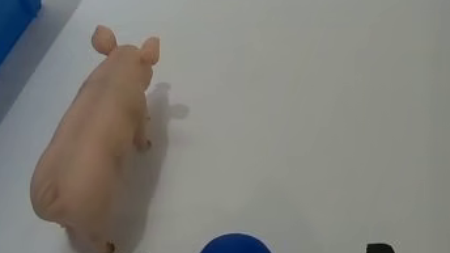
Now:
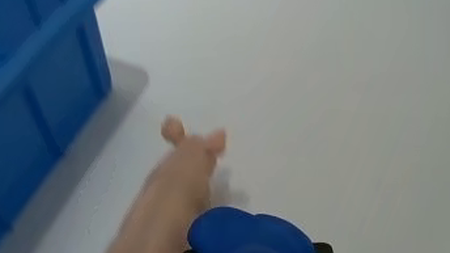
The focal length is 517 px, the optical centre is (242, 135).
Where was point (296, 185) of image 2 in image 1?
[237, 96]
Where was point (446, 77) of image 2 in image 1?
out of view
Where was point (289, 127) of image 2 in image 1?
[229, 39]
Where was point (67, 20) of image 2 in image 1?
out of view
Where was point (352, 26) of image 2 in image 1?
out of view
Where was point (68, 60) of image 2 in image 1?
out of view
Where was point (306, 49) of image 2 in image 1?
out of view
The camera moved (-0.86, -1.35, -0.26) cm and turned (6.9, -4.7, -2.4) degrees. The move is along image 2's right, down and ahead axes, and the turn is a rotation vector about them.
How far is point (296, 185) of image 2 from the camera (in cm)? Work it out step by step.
Same point in image 1: (237, 96)
Lens distortion: small
Corrected for the turn = (237, 96) rotated by (-6.9, 4.7, 2.4) degrees = (280, 159)
Parallax in y = 159 - 185 = -26 px
Pixels from centre = 159 - 135 = 24 px
Depth = (focal length * move down - pixels from centre * move ahead) / parallax = (517 * (-1.35) - 24 * (-0.26)) / (-26) = (-697.95 - (-6.24)) / (-26) = -691.71 / (-26) = 26.6 cm
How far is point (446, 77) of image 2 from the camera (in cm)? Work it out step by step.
Same point in image 1: out of view, so can't triangulate
Estimated depth ~ 31.3 cm
